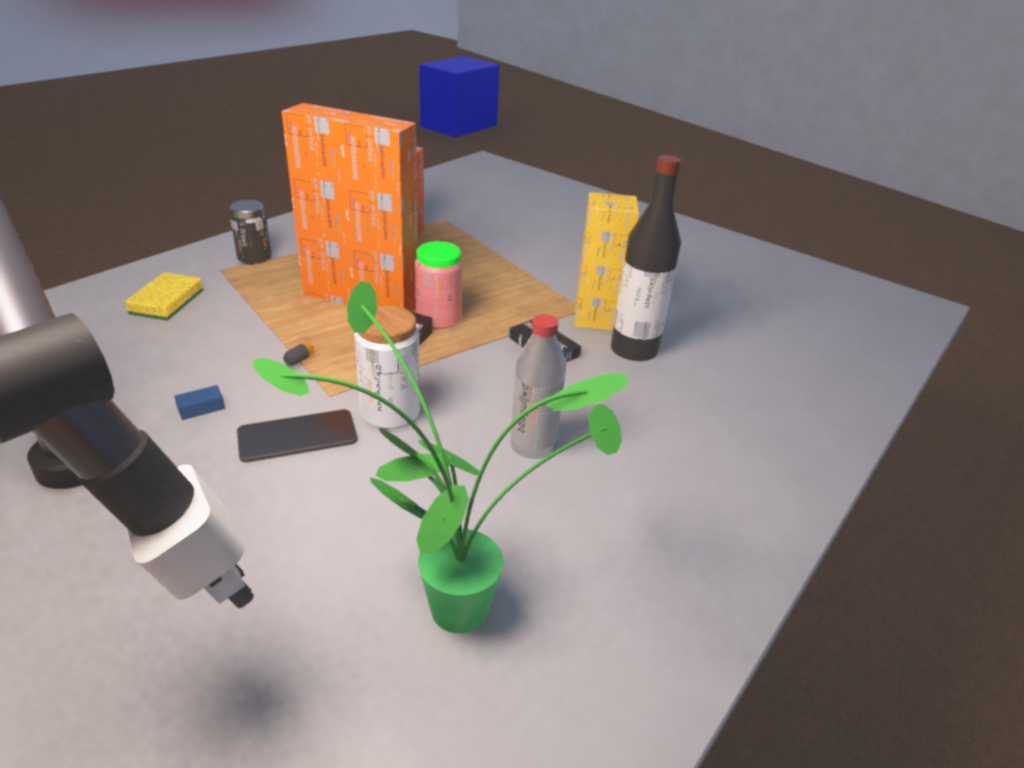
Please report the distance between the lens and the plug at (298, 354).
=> 1042 mm
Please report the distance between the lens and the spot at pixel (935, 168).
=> 3678 mm
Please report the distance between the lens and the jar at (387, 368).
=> 889 mm
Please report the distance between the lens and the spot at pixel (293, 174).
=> 1099 mm
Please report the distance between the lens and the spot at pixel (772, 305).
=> 1296 mm
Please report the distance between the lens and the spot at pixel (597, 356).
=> 1123 mm
